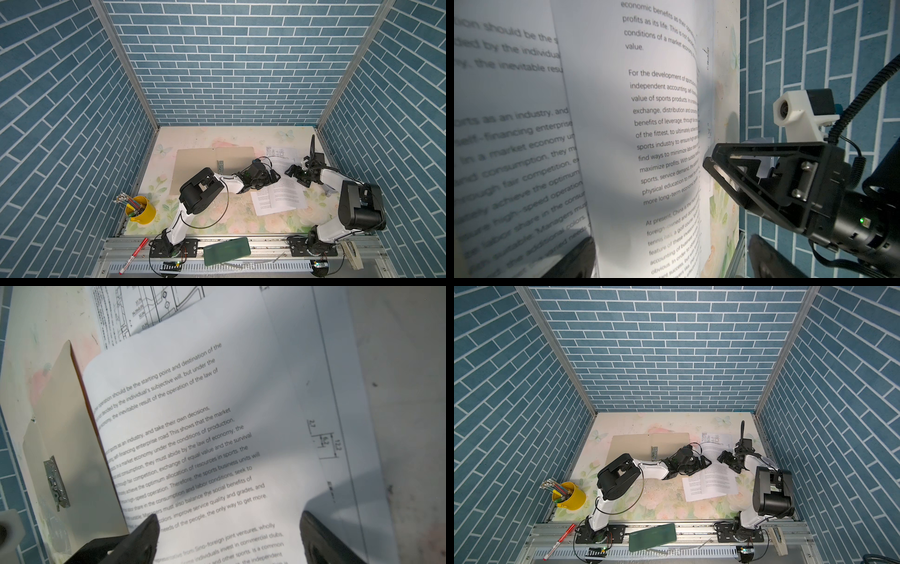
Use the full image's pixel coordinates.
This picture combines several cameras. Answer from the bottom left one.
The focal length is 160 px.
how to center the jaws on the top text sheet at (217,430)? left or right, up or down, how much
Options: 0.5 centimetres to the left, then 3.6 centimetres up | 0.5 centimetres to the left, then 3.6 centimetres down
0.5 centimetres to the left, then 3.6 centimetres up
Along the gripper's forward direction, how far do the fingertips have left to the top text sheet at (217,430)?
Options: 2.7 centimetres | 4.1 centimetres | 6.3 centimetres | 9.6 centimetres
4.1 centimetres
